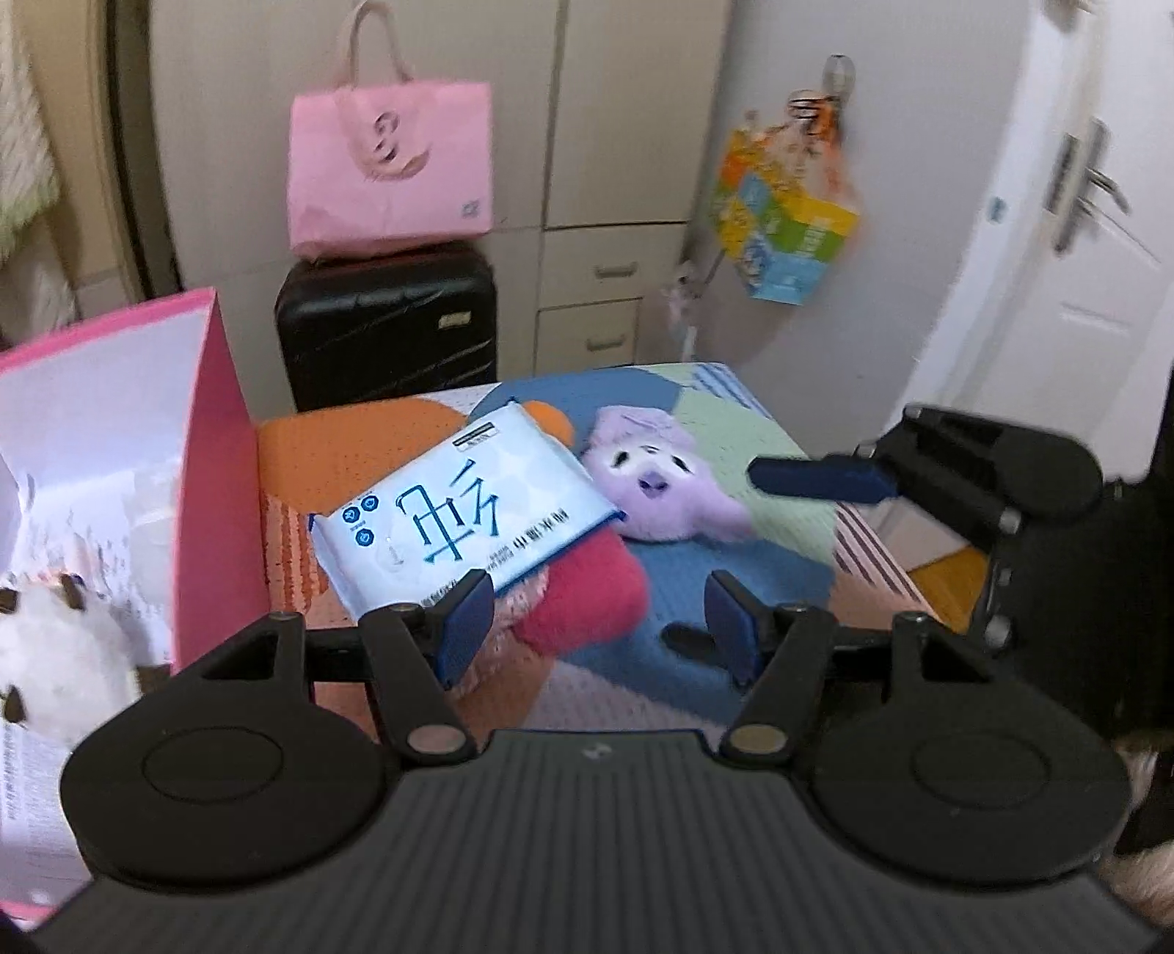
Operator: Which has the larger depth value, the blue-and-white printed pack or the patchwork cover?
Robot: the patchwork cover
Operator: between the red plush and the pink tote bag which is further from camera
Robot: the pink tote bag
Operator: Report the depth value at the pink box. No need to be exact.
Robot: 10 inches
